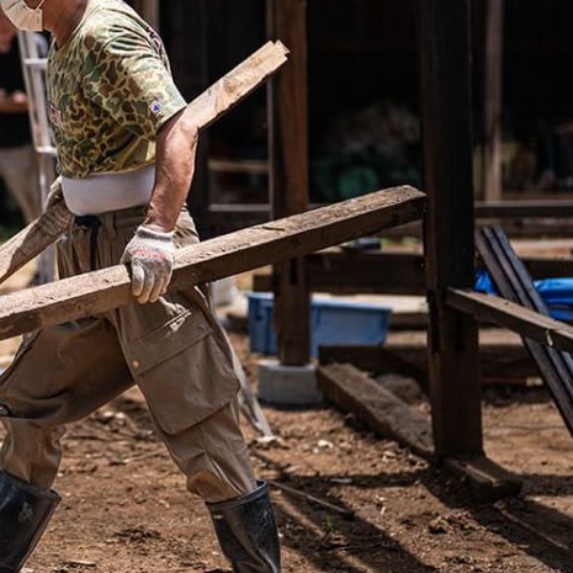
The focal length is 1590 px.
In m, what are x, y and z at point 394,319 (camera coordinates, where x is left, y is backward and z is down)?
(-0.56, -8.30, 0.17)

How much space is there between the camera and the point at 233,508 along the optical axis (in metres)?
4.34

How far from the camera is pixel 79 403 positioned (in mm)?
4471

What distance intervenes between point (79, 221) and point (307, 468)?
88.7 inches

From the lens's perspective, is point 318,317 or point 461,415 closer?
point 461,415

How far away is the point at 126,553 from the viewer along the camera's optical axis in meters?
5.24

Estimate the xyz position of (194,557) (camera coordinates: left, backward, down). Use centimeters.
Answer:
(30, -518, 87)

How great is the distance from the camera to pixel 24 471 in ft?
14.8

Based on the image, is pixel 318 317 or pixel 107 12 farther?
pixel 318 317

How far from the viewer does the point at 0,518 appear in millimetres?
4485

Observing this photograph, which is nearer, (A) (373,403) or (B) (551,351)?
(B) (551,351)

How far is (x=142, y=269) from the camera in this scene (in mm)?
3941

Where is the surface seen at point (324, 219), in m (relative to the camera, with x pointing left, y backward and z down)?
(-0.10, -4.34, -0.18)

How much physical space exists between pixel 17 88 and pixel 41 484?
5079mm

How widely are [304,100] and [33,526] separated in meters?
3.40

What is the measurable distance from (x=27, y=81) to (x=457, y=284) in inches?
93.9

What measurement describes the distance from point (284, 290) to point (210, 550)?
2.48 metres

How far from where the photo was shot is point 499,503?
5669mm

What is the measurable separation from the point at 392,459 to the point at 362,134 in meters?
10.6

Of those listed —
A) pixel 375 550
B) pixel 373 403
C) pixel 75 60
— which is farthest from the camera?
pixel 373 403

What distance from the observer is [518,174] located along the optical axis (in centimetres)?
1684

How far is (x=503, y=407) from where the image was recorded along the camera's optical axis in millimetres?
7389

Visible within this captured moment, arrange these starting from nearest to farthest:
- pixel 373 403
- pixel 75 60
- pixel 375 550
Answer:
pixel 75 60 < pixel 375 550 < pixel 373 403
